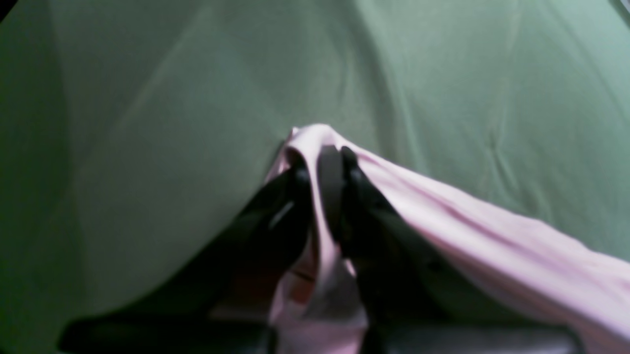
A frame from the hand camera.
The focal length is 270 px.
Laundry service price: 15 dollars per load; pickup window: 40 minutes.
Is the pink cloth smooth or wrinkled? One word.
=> Wrinkled
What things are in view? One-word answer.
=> Fabric
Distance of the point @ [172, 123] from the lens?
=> 15.8 centimeters, roughly.
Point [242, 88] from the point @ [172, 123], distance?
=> That's roughly 4.8 centimeters.
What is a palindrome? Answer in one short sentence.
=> A palindrome is a word or phrase that reads the same forwards and backwards.
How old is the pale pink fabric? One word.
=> Unknown
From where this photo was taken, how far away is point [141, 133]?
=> Close to 15.3 centimeters.
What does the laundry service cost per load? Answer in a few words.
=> 15 dollars per load
